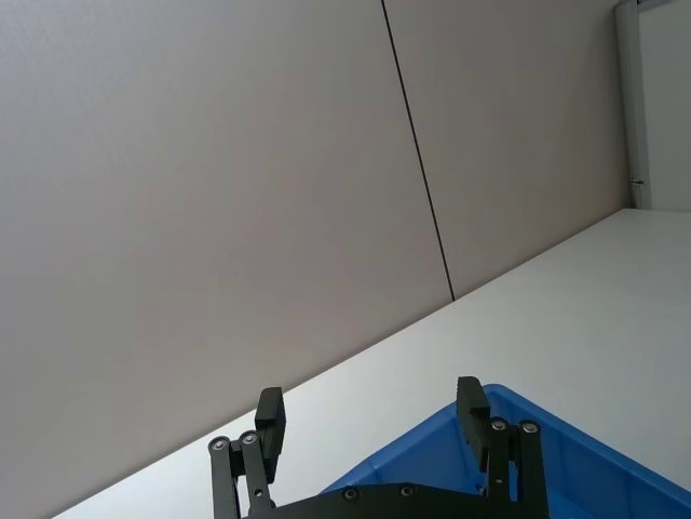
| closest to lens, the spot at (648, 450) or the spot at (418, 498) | the spot at (418, 498) |
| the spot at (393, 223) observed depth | 58.3 cm |
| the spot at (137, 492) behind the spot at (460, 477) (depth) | 10.0 cm |
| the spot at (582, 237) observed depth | 73.5 cm |
